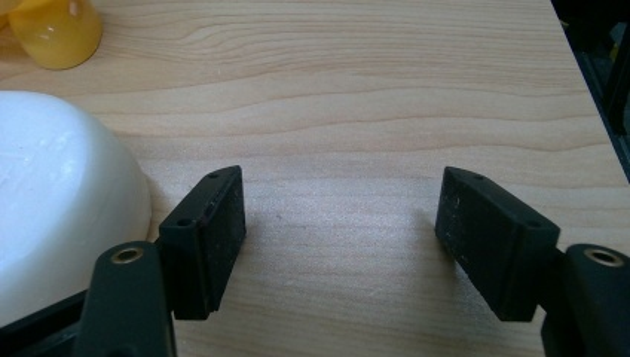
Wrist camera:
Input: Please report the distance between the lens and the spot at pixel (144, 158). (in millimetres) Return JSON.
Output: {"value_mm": 120}
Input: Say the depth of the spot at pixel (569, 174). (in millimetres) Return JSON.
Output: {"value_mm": 117}
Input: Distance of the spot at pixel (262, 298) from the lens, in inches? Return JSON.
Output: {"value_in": 3.8}
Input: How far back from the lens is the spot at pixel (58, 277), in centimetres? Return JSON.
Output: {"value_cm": 7.3}
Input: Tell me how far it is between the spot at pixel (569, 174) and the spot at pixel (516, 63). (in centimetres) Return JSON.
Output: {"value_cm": 5.8}
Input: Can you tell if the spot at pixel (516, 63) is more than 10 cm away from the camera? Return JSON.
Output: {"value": true}
